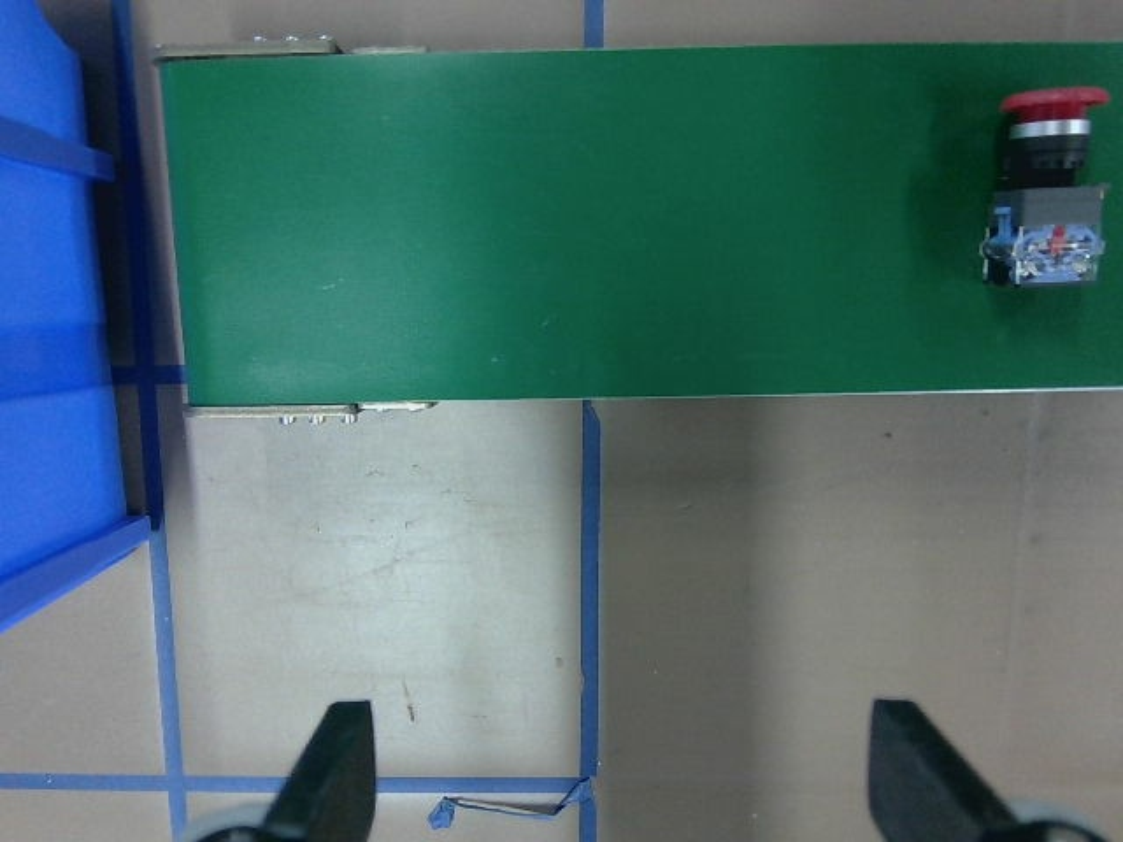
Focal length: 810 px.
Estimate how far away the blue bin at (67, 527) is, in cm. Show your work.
Physical span ≈ 25.8 cm
Edge pixels: (74, 55), (74, 586)
Span in the image = 586 - 55 = 531 px
Depth = focal length × physical span / span in the image = 810 × 25.8 / 531 = 39.4 cm
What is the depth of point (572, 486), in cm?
44.3
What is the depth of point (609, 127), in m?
0.35
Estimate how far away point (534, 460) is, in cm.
44.1
